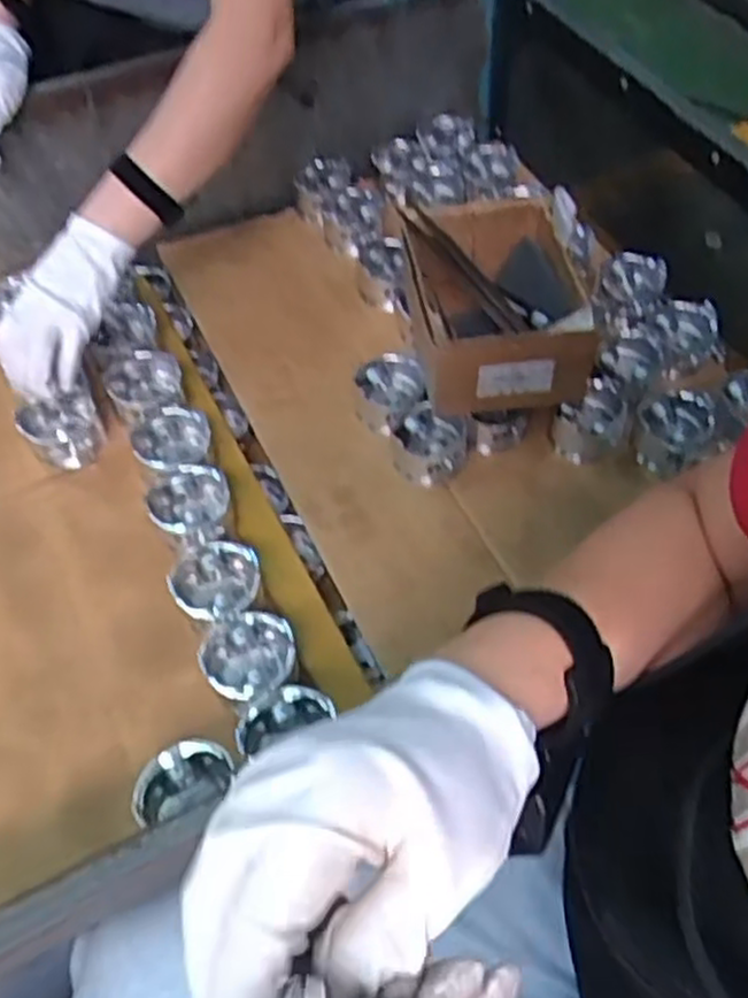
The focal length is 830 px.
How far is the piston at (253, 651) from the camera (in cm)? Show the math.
Opposite edges: (197, 655), (297, 655)
True span: about 8.1 cm
Span in pixels = 297 - 197 = 100 px
Depth = focal length * true span / span in pixels = 830 * 8.1 / 100 = 67.2 cm
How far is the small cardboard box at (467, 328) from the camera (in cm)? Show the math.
Opposite edges: (491, 200), (491, 413)
True span: about 20.7 cm
Span in pixels = 413 - 200 = 213 px
Depth = focal length * true span / span in pixels = 830 * 20.7 / 213 = 80.7 cm
